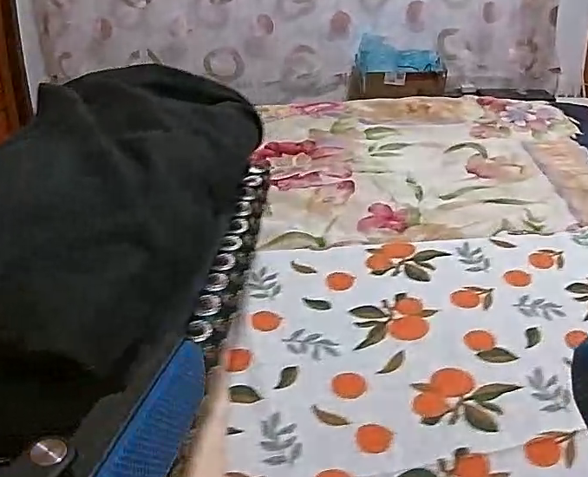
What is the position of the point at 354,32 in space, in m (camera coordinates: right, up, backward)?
(0.216, 0.792, -1.953)

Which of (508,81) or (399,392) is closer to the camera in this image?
(399,392)

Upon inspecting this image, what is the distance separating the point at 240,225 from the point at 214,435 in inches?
5.09

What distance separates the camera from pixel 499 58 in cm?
197.5

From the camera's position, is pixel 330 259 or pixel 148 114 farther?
pixel 330 259

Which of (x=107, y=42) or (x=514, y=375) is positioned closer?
(x=514, y=375)

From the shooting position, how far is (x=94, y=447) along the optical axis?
81mm

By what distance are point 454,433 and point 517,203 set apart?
0.764m

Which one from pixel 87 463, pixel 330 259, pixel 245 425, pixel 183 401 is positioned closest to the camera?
pixel 87 463

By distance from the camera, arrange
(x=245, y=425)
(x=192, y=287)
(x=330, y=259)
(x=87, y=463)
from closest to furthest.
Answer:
(x=87, y=463) < (x=192, y=287) < (x=245, y=425) < (x=330, y=259)

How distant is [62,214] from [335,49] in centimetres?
192.0

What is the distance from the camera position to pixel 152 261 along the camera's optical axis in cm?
23.1

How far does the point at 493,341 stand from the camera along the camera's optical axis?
0.322 metres

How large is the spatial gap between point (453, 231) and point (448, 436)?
24.91 inches

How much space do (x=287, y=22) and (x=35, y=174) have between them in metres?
1.855

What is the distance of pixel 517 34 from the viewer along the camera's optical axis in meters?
1.922

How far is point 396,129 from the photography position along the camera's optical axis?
1237 millimetres

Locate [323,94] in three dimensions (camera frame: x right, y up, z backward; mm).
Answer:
(111, 573, -2084)

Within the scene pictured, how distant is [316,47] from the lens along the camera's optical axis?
198.2 cm

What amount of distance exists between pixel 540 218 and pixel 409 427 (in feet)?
2.409

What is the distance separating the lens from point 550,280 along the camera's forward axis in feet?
1.201

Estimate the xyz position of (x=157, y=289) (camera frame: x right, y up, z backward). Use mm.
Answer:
(-60, -22, -227)

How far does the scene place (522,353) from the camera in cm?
31.1
